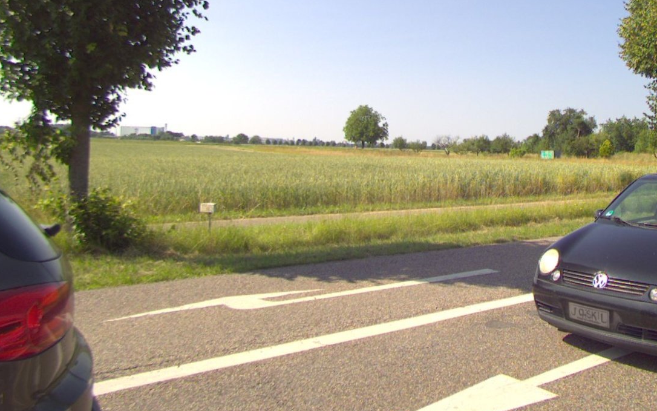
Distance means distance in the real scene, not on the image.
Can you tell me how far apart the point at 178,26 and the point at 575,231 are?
782 centimetres

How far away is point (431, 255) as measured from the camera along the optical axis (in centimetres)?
929

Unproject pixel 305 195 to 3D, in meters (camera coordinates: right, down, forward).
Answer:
(-0.63, -0.29, 17.83)

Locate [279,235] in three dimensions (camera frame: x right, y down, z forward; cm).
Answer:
(-84, 52, 1132)

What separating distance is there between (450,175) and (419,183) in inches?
70.4

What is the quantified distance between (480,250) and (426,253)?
100 centimetres

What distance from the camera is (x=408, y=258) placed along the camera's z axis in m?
9.08

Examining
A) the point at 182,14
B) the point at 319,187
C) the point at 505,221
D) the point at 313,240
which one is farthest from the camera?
the point at 319,187

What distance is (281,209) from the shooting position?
54.0 ft

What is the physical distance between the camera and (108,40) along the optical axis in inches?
337

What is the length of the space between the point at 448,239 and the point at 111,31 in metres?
6.35

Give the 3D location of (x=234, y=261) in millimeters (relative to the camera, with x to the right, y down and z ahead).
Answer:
(-1287, 749, 8850)

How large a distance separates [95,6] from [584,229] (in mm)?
6925

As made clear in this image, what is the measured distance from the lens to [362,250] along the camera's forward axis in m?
9.62

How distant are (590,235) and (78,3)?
22.2ft

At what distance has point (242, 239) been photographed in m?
10.8

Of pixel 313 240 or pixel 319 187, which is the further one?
pixel 319 187

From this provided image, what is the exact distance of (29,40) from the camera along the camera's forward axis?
28.5 feet

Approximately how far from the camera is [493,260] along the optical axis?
8.82m

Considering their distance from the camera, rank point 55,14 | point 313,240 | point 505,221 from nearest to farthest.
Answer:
point 55,14, point 313,240, point 505,221

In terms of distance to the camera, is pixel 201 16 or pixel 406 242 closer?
pixel 201 16

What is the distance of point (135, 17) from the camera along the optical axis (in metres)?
9.46
